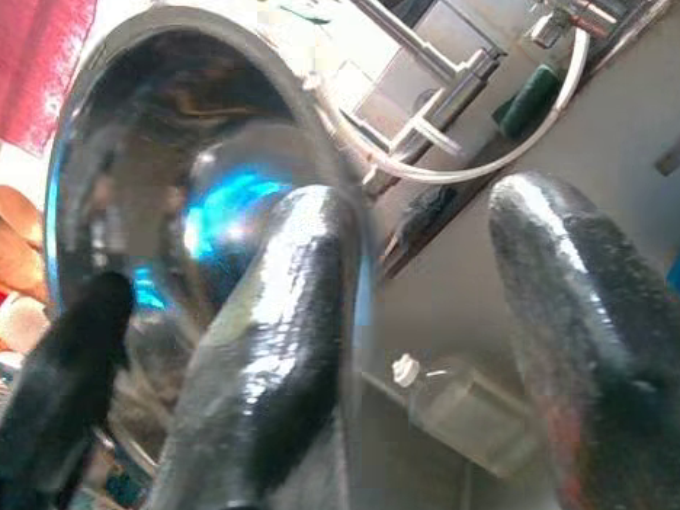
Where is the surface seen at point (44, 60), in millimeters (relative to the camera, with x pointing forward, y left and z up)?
(615, 313, 207)

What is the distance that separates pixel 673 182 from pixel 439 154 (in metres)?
0.196

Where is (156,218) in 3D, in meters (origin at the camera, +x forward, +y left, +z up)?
(0.210, 0.066, 0.014)

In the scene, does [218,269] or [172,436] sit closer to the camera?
[172,436]

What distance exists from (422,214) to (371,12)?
7.32 inches

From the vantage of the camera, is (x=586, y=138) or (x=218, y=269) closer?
(x=218, y=269)

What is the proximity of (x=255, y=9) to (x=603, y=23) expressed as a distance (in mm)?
308

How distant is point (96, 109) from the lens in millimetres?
187

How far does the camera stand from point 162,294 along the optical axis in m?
0.216

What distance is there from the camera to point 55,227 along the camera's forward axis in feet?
0.674

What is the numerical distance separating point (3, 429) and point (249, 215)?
0.319 ft

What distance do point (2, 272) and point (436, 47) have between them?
0.524 metres

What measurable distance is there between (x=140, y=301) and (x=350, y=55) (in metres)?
0.389

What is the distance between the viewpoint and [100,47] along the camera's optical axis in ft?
0.563

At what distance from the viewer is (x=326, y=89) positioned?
0.515m

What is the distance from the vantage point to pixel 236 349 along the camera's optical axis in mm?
62

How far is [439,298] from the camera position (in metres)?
0.562

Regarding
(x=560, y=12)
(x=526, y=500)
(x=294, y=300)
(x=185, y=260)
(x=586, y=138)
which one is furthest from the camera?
(x=526, y=500)

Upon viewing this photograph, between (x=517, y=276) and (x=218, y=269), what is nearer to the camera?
(x=517, y=276)

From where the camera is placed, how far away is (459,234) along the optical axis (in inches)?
20.58

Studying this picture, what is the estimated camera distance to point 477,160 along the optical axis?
49.2 cm

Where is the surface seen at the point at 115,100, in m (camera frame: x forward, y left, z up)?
(0.185, 0.071, 0.050)

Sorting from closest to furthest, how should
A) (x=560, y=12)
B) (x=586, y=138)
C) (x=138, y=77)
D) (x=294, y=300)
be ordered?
(x=294, y=300), (x=138, y=77), (x=560, y=12), (x=586, y=138)
